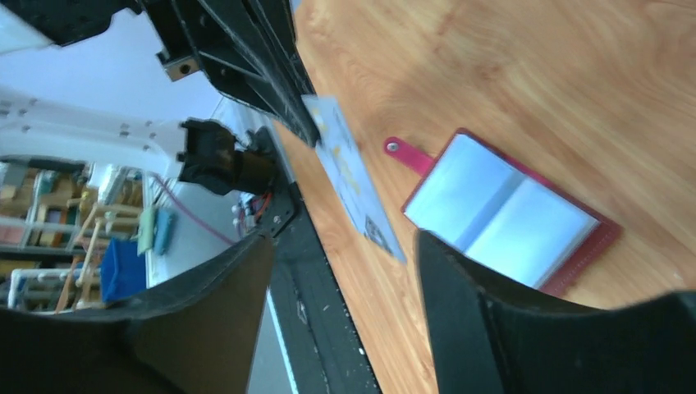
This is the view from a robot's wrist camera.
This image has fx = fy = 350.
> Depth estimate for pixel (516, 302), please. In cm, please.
~7.1 centimeters
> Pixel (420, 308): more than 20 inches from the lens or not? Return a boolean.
false
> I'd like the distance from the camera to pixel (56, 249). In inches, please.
~138.8 inches
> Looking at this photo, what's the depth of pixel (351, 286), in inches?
~15.9 inches
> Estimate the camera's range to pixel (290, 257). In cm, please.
~49.0 centimeters
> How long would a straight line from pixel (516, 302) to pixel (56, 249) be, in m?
~4.575 meters
